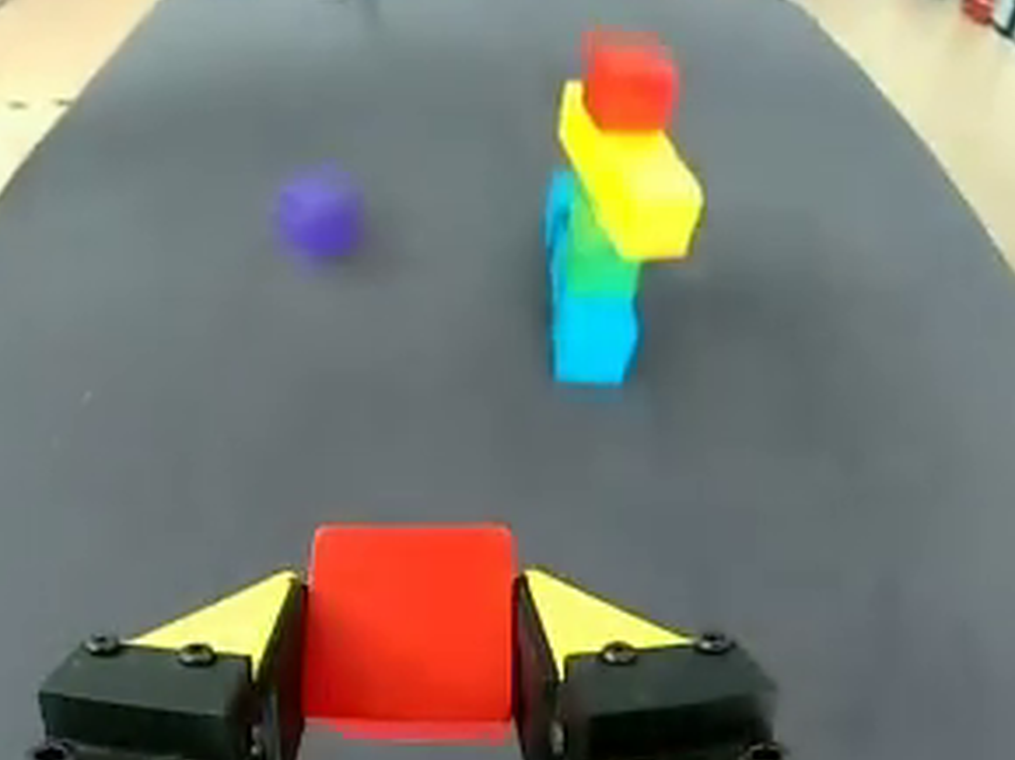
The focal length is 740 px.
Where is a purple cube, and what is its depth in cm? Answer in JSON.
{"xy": [323, 208], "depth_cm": 35.8}
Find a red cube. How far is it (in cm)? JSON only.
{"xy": [628, 68], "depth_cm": 28.8}
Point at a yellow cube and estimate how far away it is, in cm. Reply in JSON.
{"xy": [642, 190], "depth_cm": 27.6}
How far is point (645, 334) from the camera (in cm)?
34.4
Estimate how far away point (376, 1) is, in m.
0.628
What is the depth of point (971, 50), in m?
2.852
